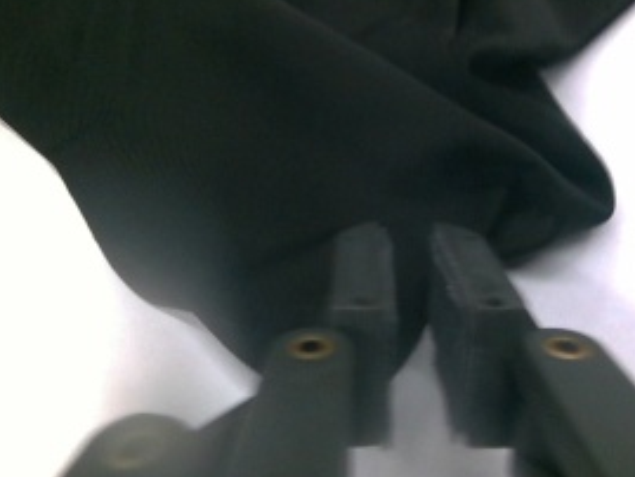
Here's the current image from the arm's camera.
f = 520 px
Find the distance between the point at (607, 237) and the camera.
From the lens, the point at (607, 237) is about 111mm away.
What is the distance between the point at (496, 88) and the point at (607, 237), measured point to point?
Going straight from the point at (496, 88) to the point at (607, 237) covers 49mm.
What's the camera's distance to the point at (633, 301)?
The camera is separated from the point at (633, 301) by 118mm.
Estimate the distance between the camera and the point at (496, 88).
The photo places the point at (496, 88) at a depth of 133mm.
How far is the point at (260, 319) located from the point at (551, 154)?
The vector from the point at (260, 319) to the point at (551, 154) has a length of 79mm.
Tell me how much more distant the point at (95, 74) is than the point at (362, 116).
Along the optical axis, the point at (95, 74) is offset behind the point at (362, 116) by 27mm.
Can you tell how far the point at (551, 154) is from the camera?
From the viewpoint of this photo, the point at (551, 154) is 117mm away.
